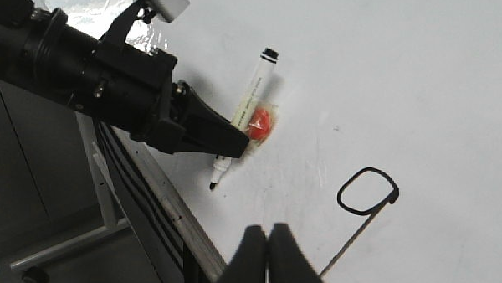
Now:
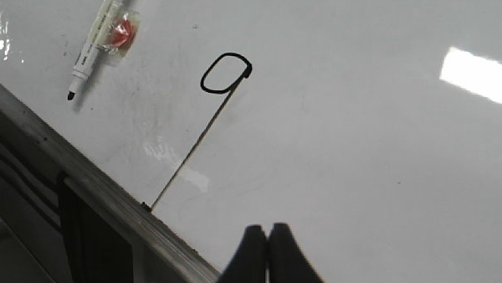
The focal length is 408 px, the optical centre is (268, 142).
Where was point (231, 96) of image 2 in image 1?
[371, 221]
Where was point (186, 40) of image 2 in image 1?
[325, 142]
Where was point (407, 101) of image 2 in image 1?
out of view
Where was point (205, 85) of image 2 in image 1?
[342, 200]
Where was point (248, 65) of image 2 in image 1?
[394, 188]
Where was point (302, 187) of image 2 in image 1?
out of view
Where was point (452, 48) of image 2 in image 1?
out of view
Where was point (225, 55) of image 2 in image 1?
[367, 170]
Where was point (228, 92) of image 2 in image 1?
[368, 215]
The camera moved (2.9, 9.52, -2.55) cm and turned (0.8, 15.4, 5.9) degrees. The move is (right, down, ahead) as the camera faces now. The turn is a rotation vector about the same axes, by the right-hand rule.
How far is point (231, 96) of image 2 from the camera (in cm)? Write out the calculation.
In image 1: (371, 221)
Lens distortion: small
Without the rotation = (371, 221) rotated by (-0.8, -15.4, -5.9) degrees = (267, 219)
Shift in y = 219 - 96 = 123 px
Pixels from centre = 219 - 142 = 77 px
Depth = (focal length · move down - pixels from centre · move ahead) / shift = (408 · 9.52 - 77 · (-2.55)) / 123 = (3884.16 - (-196.35)) / 123 = 4080.51 / 123 = 33.2 cm
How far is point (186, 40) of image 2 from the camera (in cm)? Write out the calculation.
In image 1: (325, 142)
Lens distortion: small
Without the rotation = (325, 142) rotated by (-0.8, -15.4, -5.9) degrees = (215, 148)
Shift in y = 148 - 40 = 108 px
Pixels from centre = 148 - 142 = 6 px
Depth = (focal length · move down - pixels from centre · move ahead) / shift = (408 · 9.52 - 6 · (-2.55)) / 108 = (3884.16 - (-15.3)) / 108 = 3899.46 / 108 = 36.1 cm
